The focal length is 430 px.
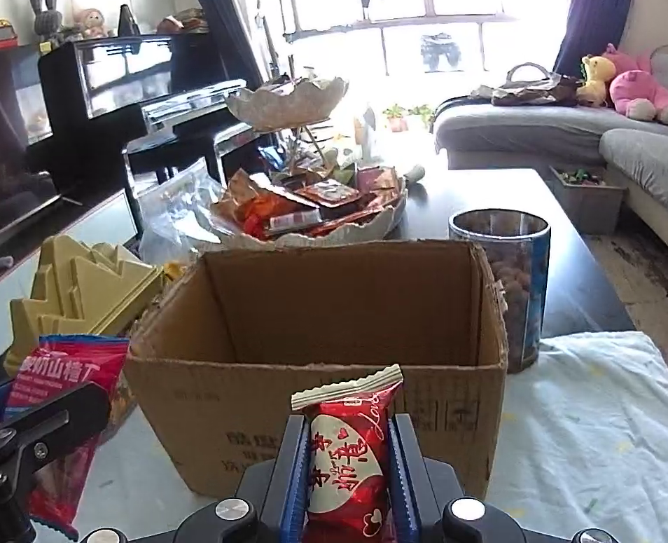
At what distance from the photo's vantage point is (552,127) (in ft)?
5.290

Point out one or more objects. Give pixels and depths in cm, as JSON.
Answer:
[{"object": "cloth-covered table", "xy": [608, 445], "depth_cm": 28.7}]

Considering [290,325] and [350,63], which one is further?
[350,63]

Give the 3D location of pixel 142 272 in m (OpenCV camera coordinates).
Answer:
(-0.222, -0.002, 0.467)

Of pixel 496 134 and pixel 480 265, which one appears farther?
pixel 496 134

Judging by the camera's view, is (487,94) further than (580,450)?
Yes

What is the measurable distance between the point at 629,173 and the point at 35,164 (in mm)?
2446

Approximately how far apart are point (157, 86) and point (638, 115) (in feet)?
8.130

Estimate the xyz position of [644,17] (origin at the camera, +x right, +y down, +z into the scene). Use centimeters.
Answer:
(191.8, -167.9, 184.5)

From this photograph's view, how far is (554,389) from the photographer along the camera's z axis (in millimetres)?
358

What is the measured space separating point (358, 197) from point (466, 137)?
1.411 m

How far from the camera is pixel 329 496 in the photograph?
0.314 feet

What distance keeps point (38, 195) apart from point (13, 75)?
575 mm

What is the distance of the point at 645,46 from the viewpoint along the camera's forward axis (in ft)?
6.365

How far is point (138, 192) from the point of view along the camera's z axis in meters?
1.884

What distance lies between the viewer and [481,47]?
354.3 cm

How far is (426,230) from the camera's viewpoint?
0.729 meters

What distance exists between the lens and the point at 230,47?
2.485 meters
